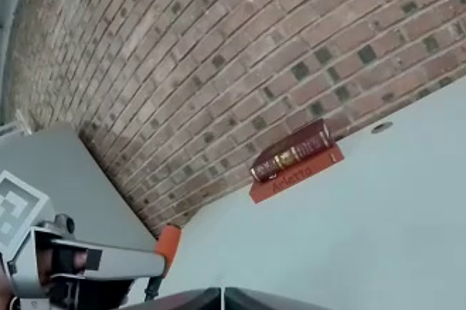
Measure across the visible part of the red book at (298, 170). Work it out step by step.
True size ≈ 24.6 cm
Endpoints: (251, 195), (340, 150)
Size in pixels = √((340 - 251)² + (195 - 150)²) = 100 px
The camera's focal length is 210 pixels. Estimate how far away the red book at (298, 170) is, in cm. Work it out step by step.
Depth = focal length · true size / size in pixels = 210 · 24.6 / 100 = 51.7 cm
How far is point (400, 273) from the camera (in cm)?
16.6
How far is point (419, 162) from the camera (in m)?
0.269
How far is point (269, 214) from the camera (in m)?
0.472
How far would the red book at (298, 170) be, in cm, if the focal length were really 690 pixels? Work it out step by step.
Depth = focal length · true size / size in pixels = 690 · 24.6 / 100 = 169.7 cm
